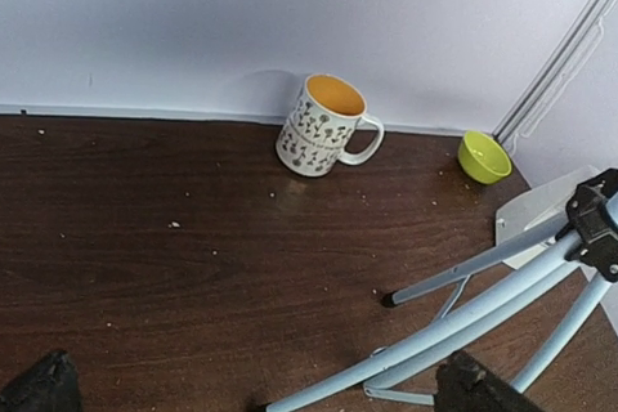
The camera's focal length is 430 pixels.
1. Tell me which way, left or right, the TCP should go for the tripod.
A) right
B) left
A
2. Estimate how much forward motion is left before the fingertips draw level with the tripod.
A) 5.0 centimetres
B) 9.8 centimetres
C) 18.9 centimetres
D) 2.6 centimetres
B
